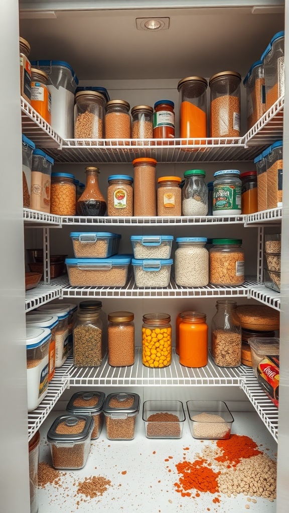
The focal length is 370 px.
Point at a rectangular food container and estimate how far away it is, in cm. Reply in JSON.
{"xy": [99, 271], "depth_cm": 111.5}
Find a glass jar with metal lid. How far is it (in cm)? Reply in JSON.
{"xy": [225, 104], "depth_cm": 107.1}
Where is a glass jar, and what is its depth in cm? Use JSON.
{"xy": [226, 335], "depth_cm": 113.5}
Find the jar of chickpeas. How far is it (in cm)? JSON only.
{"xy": [157, 340], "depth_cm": 114.3}
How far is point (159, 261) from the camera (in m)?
1.092
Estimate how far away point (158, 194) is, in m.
1.122
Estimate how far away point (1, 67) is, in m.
0.695
